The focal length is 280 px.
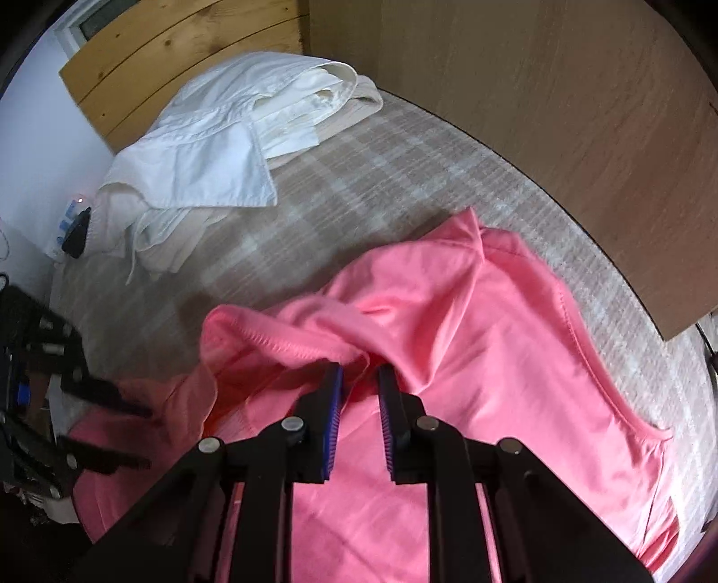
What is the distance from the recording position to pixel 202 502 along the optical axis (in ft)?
0.140

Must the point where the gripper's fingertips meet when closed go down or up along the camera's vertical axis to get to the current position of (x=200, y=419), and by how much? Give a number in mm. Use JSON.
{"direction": "down", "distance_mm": 29}

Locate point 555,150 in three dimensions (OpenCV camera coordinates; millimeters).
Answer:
(141, -106, 140)

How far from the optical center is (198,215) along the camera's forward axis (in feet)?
0.613

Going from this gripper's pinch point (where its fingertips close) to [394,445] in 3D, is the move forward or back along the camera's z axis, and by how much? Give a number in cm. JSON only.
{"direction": "back", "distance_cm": 5.8}

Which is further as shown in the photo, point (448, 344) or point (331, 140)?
point (331, 140)

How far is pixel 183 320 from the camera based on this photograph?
7.06 inches

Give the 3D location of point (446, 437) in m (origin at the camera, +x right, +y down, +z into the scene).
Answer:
(0.025, 0.040, 0.069)

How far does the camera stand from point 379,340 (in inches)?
4.85

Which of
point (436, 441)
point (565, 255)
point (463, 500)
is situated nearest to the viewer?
point (463, 500)

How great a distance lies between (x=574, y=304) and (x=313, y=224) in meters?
0.183

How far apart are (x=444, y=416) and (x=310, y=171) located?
0.208m

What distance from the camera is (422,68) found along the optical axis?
0.186m

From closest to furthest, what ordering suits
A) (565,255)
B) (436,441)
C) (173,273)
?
1. (436,441)
2. (565,255)
3. (173,273)

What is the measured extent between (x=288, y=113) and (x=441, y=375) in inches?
8.18

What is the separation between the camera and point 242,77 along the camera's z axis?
17.3cm

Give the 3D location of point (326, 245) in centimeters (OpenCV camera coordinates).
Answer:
(-2.2, -3.6, 18.3)

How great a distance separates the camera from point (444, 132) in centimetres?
21.2

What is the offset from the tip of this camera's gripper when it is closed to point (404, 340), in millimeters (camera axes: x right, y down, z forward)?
(21, -16, 4)

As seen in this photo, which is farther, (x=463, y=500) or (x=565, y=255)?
(x=565, y=255)

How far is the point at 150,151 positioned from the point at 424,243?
21.1cm

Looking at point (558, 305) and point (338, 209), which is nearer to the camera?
point (558, 305)

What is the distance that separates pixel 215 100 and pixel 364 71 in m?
0.183

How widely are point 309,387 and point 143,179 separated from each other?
0.625 feet

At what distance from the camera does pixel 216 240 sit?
0.203 m

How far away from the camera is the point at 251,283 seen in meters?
0.181

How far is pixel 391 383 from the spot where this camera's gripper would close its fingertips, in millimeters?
28
